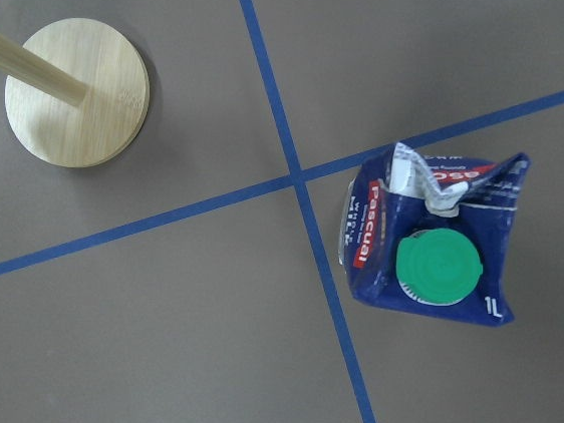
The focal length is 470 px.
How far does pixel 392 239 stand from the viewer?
0.637ft

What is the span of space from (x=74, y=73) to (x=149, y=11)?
0.273 feet

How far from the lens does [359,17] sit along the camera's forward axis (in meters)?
0.391

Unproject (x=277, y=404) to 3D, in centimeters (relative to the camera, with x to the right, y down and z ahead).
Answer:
(-0.4, 16.1, 38.7)

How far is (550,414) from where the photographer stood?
0.364 m

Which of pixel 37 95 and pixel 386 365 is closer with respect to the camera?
pixel 386 365

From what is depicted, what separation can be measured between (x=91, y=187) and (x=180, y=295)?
0.121 m

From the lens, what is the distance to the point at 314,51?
394 millimetres

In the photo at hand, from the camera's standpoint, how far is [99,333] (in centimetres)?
40.5

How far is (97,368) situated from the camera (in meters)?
0.405

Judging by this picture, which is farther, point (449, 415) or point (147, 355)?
point (147, 355)

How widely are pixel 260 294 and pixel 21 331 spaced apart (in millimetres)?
215

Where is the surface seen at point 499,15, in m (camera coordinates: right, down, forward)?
(0.177, -0.160, 0.379)

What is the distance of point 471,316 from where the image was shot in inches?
7.84

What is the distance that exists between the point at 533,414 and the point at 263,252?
25.4cm

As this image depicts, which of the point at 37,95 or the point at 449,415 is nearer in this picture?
the point at 449,415

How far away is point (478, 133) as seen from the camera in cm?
37.7

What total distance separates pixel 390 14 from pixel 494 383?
1.028ft

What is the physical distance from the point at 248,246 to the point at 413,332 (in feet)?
0.505

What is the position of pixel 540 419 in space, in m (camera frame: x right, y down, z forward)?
(0.207, 0.167, 0.365)

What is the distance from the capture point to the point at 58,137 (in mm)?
402
